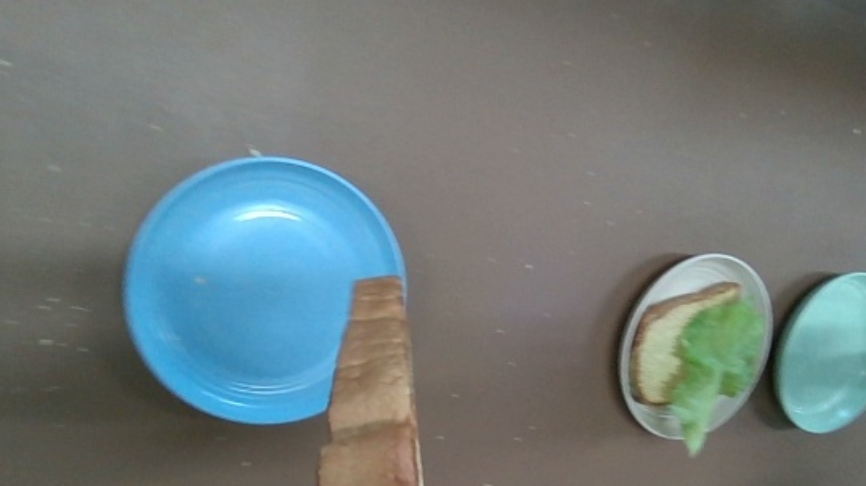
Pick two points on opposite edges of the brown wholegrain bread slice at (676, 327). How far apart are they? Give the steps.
Physical span ≈ 12.7 cm
Endpoints: (633, 391), (702, 289)
Apparent span = sqrt((702 - 633)^2 + (391 - 289)^2) = 123 px
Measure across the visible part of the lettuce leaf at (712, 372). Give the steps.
Physical span ≈ 16.0 cm
Endpoints: (694, 455), (729, 303)
Apparent span = sqrt((729 - 694)^2 + (455 - 303)^2) = 156 px
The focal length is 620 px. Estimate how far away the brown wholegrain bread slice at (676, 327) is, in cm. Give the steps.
Depth = focal length * physical span / apparent span = 620 * 12.7 / 123 = 64.0 cm
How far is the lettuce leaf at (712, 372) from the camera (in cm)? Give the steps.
Depth = focal length * physical span / apparent span = 620 * 16.0 / 156 = 63.6 cm
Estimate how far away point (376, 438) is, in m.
0.12
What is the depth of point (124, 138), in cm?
41.3
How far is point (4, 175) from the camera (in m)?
0.39
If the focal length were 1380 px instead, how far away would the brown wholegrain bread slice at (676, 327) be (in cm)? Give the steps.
Depth = focal length * physical span / apparent span = 1380 * 12.7 / 123 = 142.5 cm
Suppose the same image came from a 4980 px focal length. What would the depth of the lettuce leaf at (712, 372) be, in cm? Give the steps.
Depth = focal length * physical span / apparent span = 4980 * 16.0 / 156 = 510.8 cm
